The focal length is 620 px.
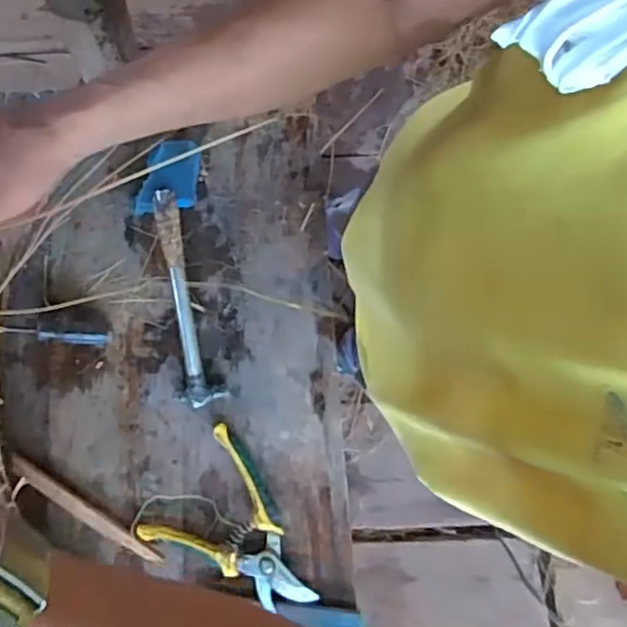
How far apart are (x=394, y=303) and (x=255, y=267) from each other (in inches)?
10.08

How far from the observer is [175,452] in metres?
0.698

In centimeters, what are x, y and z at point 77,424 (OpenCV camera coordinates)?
(-26.5, 11.8, 68.7)

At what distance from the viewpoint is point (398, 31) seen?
1.223 feet

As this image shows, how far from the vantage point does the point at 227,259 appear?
704 millimetres

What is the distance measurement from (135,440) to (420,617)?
0.909 meters

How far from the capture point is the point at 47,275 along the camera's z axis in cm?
67.9

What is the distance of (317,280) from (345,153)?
2.603 ft

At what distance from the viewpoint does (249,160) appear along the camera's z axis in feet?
2.337

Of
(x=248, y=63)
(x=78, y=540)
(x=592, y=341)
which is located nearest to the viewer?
(x=592, y=341)

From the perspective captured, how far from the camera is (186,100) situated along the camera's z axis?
360mm

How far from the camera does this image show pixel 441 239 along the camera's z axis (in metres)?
0.393

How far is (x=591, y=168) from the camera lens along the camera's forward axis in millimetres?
264

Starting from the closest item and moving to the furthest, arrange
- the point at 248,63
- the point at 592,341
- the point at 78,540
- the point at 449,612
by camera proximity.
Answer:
1. the point at 592,341
2. the point at 248,63
3. the point at 78,540
4. the point at 449,612

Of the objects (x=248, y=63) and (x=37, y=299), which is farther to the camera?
(x=37, y=299)

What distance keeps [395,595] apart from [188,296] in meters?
0.951

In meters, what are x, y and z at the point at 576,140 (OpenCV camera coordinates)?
(0.105, -0.074, 0.266)

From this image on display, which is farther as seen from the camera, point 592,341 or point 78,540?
point 78,540

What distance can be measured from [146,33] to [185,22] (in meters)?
0.099

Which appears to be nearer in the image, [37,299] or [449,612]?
[37,299]

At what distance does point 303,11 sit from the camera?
1.159ft

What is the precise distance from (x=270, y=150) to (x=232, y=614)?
0.523m

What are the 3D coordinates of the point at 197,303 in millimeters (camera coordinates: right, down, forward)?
(-136, -15, 702)
